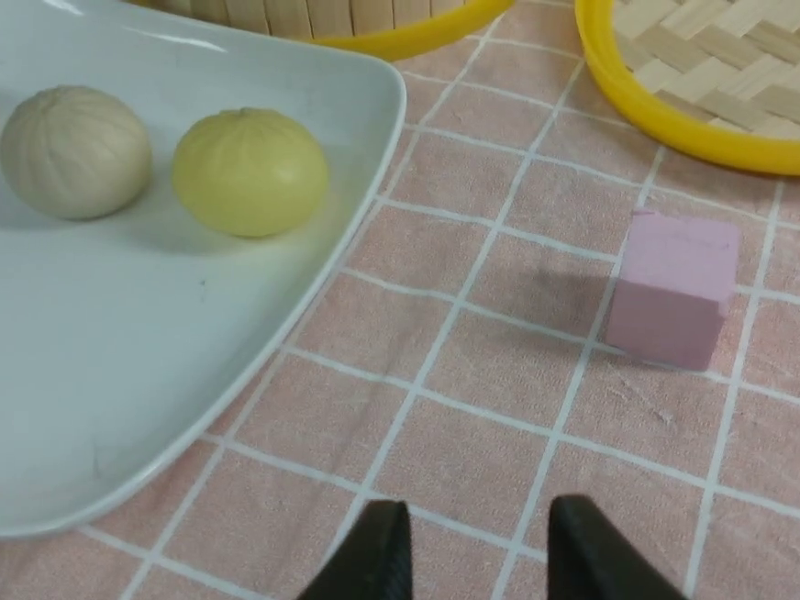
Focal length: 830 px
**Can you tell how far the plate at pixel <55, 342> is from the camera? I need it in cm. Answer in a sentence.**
That's 28.5cm.

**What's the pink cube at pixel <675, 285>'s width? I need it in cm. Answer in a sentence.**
I'd estimate 3.4cm.

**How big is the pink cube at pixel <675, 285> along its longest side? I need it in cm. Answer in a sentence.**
It measures roughly 4.8cm.

